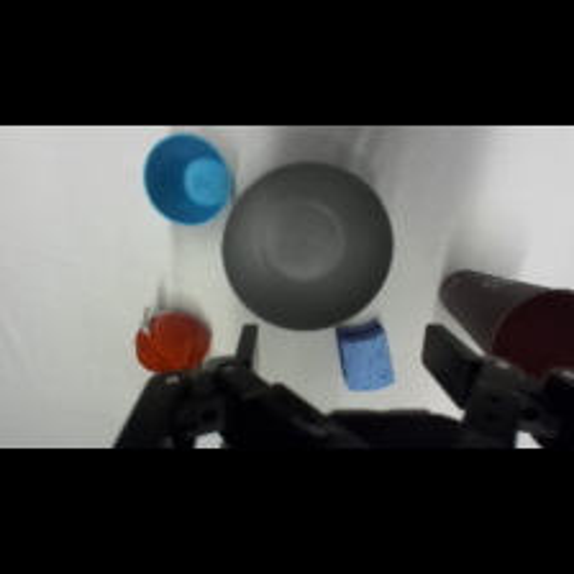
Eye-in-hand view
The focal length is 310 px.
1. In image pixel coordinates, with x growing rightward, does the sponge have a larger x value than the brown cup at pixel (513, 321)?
No.
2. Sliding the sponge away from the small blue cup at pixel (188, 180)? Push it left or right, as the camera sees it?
Right.
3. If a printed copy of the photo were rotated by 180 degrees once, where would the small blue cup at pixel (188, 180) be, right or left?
Right.
